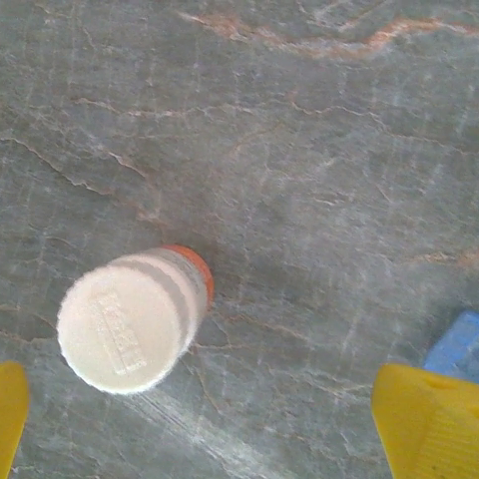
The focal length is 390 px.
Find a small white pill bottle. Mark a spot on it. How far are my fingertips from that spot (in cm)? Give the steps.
Where the fingertips would meet: at (200, 382), depth ≈ 9.3 cm
Small white pill bottle: at (133, 324), depth ≈ 12.1 cm
Ahead = object depth − fingertip depth = 12.1 − 9.3 = 2.8 cm
Right of the fingertips ≈ -2.1 cm
Down from the fingertips ≈ -0.8 cm
Distance = √(ahead² + right² + down²) = √(2.8² + (-2.1)² + (-0.8)²) = 3.6 cm
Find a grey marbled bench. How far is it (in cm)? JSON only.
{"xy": [324, 150], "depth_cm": 18.9}
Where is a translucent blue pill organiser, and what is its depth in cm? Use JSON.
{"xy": [474, 349], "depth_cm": 17.0}
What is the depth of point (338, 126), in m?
0.187
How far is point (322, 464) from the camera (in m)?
0.196
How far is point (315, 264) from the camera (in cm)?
19.2
